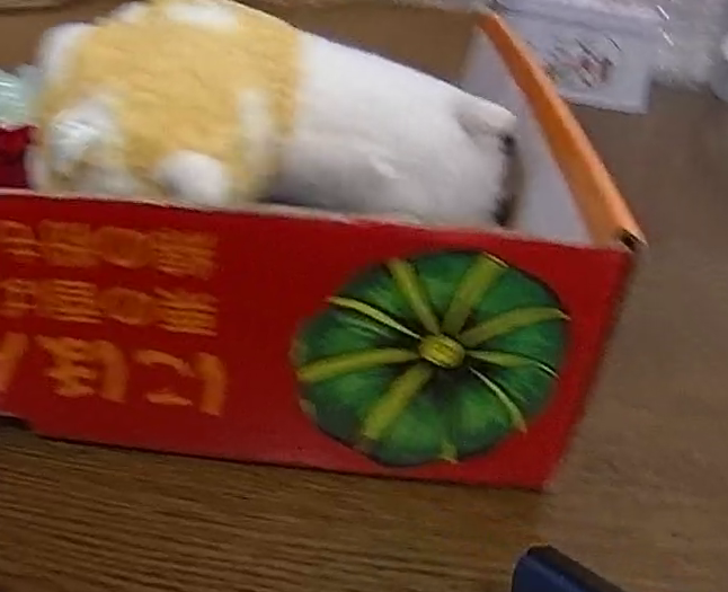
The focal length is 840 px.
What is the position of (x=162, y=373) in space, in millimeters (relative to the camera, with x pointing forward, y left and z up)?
(186, 45, -18)

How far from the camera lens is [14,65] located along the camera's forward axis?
0.370 meters

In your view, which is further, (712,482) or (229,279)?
(712,482)

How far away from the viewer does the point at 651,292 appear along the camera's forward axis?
1.010ft

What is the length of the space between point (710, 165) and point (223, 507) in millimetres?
368

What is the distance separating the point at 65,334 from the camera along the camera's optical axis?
18.0 centimetres

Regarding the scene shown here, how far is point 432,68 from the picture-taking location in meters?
0.374

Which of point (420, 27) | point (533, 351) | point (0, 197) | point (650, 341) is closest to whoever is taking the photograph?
point (0, 197)

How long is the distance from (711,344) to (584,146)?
0.107 metres

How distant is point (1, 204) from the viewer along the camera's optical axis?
0.527 ft

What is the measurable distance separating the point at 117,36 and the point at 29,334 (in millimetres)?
71

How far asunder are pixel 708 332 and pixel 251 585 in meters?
0.196

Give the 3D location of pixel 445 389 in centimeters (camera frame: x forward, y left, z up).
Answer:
(18.7, -1.8, -2.1)

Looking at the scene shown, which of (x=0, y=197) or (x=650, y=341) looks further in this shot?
(x=650, y=341)

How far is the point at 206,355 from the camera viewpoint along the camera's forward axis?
0.183 m

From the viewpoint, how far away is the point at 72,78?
0.173m

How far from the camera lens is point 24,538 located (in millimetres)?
174

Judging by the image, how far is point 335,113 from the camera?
219 mm

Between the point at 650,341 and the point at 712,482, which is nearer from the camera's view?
the point at 712,482

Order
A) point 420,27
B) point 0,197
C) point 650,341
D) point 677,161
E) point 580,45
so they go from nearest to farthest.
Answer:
1. point 0,197
2. point 650,341
3. point 420,27
4. point 677,161
5. point 580,45

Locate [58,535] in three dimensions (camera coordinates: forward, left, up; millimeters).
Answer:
(176, 69, -54)

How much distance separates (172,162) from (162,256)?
2.0cm

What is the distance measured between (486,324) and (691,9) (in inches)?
18.78
